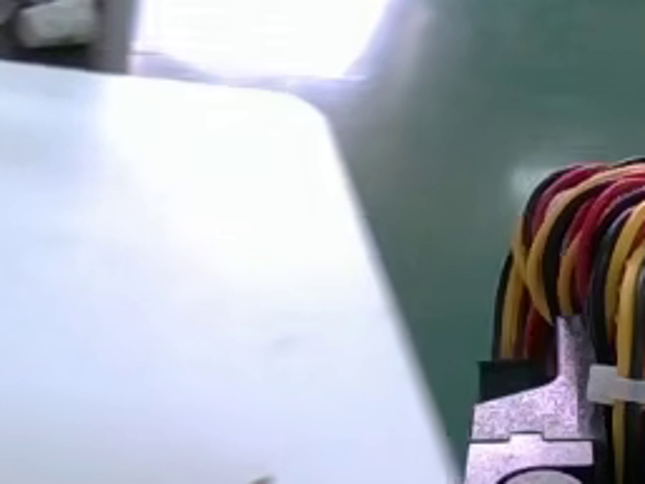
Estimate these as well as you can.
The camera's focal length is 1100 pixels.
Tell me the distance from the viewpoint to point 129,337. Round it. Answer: 86 centimeters
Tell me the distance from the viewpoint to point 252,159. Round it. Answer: 108 centimeters
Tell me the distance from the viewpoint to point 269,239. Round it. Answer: 99 centimeters
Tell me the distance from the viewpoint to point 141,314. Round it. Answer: 89 centimeters
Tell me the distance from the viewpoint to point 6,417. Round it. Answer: 79 centimeters
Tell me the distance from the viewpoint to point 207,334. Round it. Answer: 88 centimeters
